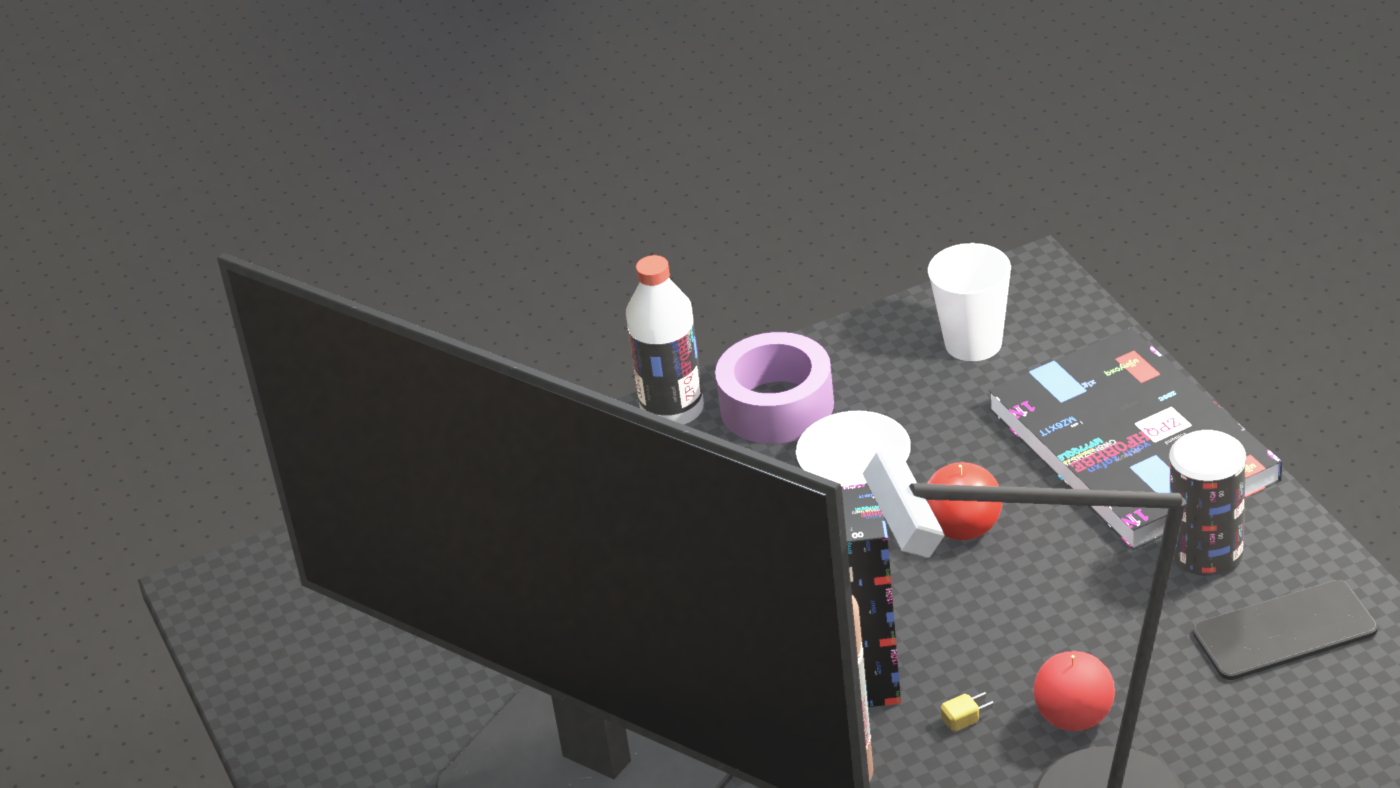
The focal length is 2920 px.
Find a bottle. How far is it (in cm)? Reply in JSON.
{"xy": [664, 345], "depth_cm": 278.3}
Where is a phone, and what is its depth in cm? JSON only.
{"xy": [1284, 629], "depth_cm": 254.2}
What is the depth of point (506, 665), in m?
2.457
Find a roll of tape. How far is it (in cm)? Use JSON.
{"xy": [774, 366], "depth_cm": 287.2}
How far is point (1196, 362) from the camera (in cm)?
402.4
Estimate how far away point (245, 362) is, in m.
2.416
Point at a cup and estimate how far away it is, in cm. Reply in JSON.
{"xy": [971, 299], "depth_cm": 281.5}
